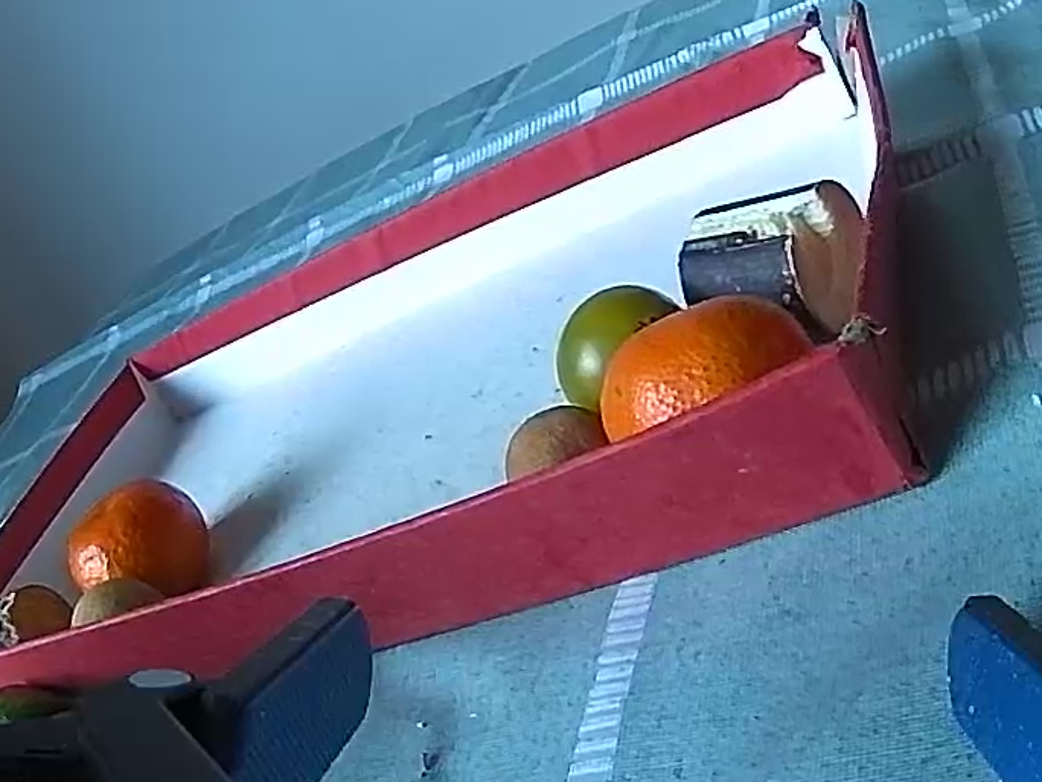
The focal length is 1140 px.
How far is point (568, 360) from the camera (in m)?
0.257
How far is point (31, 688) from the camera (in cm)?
26.5
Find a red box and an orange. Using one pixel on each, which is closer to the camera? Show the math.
Red box: at (279, 404), depth: about 40.3 cm
Orange: at (712, 349), depth: about 20.9 cm
Depths: 20.9 < 40.3
Answer: orange
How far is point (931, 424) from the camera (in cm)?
21.9
